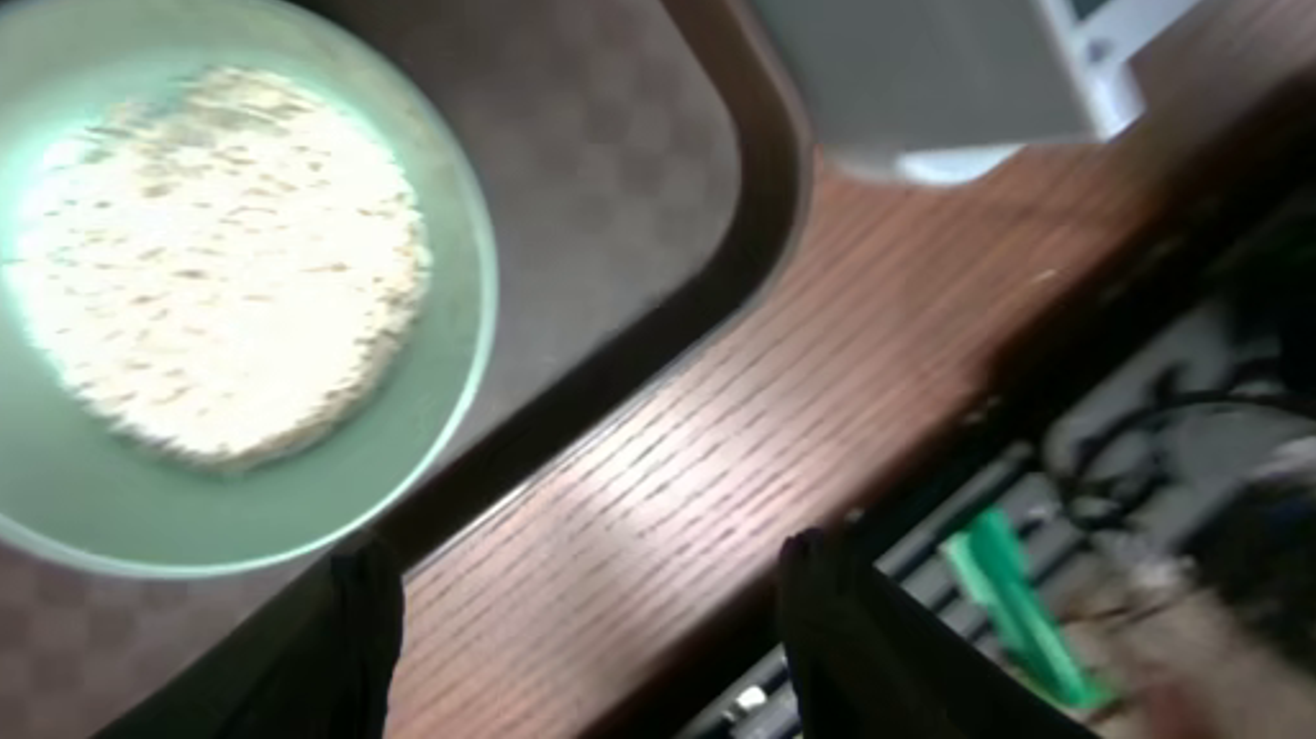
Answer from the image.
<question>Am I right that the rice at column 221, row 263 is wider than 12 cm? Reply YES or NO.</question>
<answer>NO</answer>
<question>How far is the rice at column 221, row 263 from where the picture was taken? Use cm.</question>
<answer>It's 19.7 cm away.</answer>
